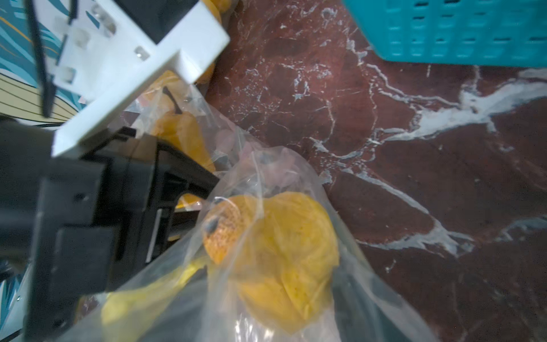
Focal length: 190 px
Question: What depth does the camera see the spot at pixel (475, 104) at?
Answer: 11.1 centimeters

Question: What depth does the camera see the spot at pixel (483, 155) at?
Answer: 10.5 centimeters

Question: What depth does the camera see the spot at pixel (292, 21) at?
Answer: 20.0 centimeters

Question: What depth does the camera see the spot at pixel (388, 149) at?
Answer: 12.9 centimeters

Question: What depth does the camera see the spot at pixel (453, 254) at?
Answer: 10.3 centimeters

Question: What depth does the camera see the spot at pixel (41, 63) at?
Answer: 8.3 centimeters

